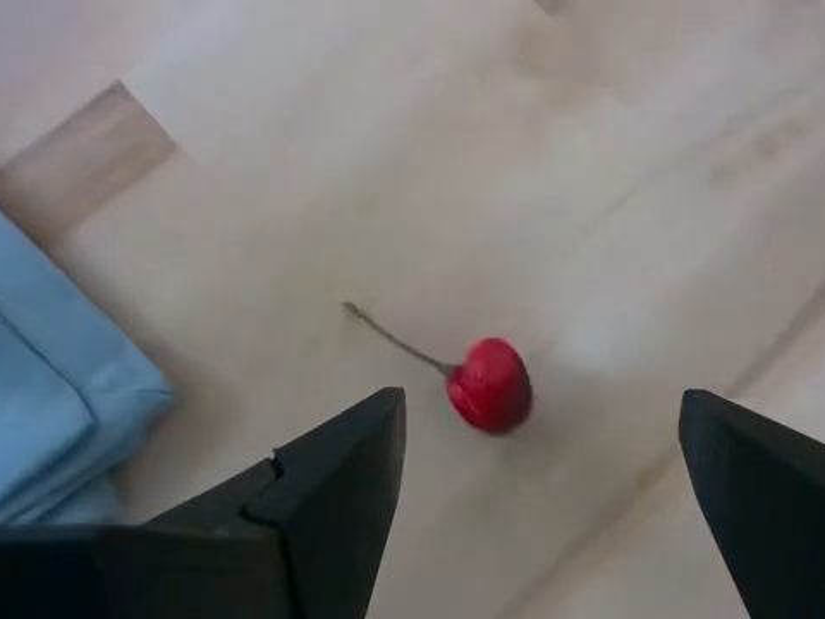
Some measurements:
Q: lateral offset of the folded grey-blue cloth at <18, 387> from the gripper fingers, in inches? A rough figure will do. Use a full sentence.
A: The off-center distance of the folded grey-blue cloth at <18, 387> from the gripper centerline is 4 inches to the left.
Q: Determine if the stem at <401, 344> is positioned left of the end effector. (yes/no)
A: Yes
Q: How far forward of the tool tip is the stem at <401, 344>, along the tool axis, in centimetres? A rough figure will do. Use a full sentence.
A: Measured along the approach axis, the fingertips are short of the stem at <401, 344> by 3 centimetres.
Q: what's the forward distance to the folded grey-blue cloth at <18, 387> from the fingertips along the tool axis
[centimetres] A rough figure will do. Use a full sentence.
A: Measured along the approach axis, the fingertips are short of the folded grey-blue cloth at <18, 387> by 1 centimetre.
